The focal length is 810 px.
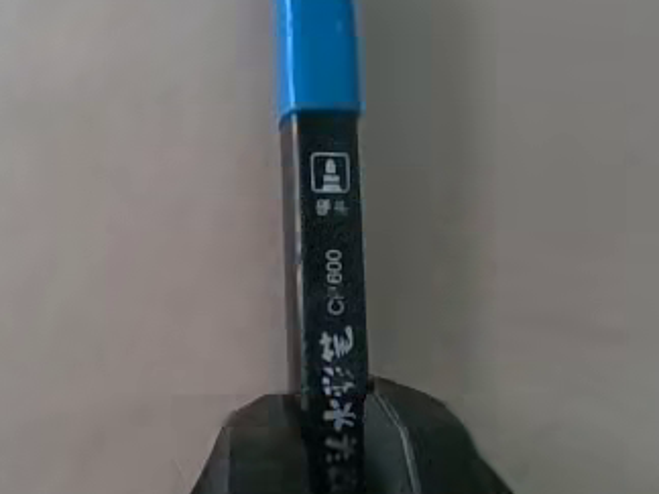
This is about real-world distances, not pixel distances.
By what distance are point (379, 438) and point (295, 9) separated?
0.054 m

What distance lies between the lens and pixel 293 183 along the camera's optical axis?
0.099 meters

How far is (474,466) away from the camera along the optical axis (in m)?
0.075

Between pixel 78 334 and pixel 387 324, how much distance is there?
0.041 meters

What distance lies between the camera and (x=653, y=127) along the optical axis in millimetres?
118

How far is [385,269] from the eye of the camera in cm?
11.0

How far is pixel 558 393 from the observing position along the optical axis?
0.109m

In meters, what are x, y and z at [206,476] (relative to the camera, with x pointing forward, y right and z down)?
(0.075, -0.012, 0.022)

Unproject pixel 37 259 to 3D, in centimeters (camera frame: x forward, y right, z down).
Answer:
(10.2, -3.8, 0.1)

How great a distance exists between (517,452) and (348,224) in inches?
1.51

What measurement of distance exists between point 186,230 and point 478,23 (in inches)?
1.97

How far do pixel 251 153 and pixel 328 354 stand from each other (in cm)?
3.2

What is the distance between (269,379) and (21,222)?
0.128 ft

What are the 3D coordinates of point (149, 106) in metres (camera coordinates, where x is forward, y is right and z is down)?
(0.109, -0.024, -0.019)

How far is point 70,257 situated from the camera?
0.103 metres

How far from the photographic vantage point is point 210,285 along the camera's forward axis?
0.105 metres

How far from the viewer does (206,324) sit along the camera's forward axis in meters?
0.104

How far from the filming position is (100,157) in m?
0.107
